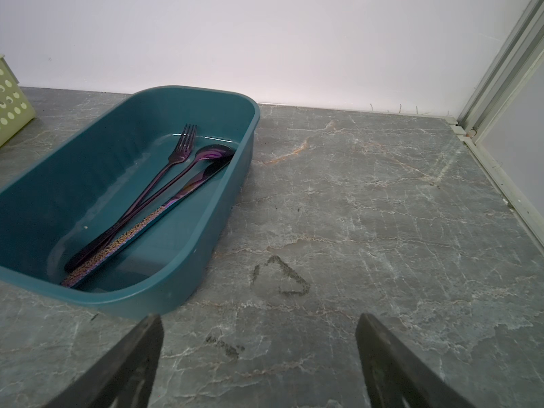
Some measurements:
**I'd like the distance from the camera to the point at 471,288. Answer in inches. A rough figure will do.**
around 8 in

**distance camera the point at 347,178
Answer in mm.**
around 277 mm

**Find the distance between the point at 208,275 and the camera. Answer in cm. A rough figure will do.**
around 19 cm

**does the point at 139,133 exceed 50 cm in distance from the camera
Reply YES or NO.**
NO

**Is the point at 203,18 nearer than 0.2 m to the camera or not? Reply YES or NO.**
NO

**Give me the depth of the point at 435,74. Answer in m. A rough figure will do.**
around 0.38 m

